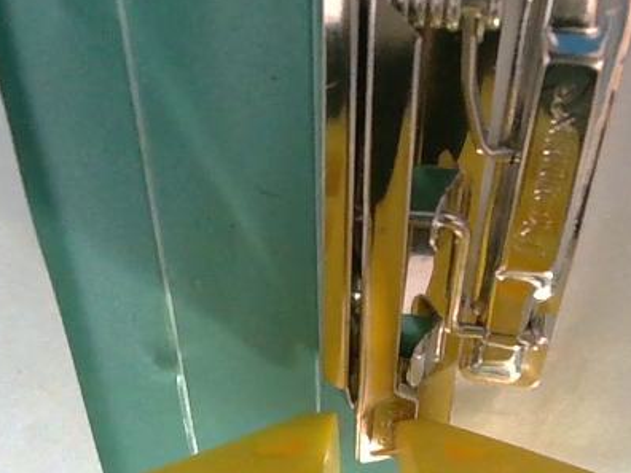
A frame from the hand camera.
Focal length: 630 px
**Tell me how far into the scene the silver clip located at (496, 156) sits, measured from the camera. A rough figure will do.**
approx. 0.07 m

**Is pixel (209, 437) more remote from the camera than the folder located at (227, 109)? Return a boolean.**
true

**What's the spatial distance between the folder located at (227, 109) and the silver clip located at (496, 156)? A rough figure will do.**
approx. 0.03 m

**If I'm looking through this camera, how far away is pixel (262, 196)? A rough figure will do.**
approx. 0.07 m

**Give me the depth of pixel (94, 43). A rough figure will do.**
approx. 0.07 m

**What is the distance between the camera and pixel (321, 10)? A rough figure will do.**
approx. 0.06 m

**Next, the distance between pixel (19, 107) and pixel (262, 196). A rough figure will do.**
approx. 0.03 m

